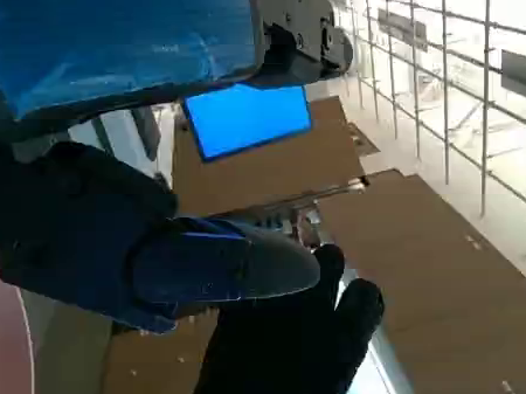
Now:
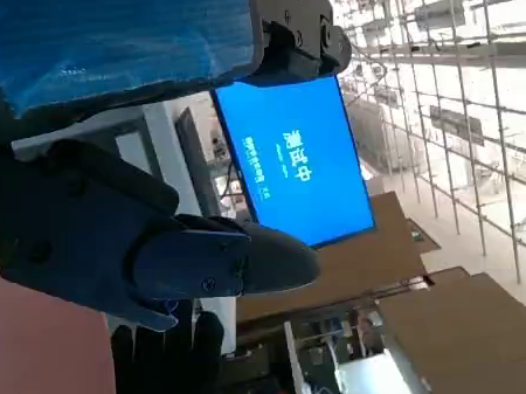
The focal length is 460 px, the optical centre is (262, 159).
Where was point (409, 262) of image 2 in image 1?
[349, 165]
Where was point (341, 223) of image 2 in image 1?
[278, 124]
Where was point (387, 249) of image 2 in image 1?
[328, 152]
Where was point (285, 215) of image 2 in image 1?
[220, 116]
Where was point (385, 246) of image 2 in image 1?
[326, 149]
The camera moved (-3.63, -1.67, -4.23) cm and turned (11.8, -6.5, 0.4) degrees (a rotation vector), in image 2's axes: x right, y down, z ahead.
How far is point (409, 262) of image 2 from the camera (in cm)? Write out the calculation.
Match in image 1: (349, 165)
Lens distortion: small
Corrected for the turn = (349, 165) rotated by (-11.8, 6.5, -0.4) degrees = (408, 262)
Disparity in x = 408 - 409 = -1 px, too small to triangulate
Estimated depth ≈ 364.0 cm
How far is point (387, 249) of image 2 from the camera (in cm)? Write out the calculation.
Match in image 1: (328, 152)
Lens distortion: small
Corrected for the turn = (328, 152) rotated by (-11.8, 6.5, -0.4) degrees = (385, 248)
Disparity in x = 385 - 387 = -2 px, too small to triangulate
Estimated depth ≈ 372.5 cm
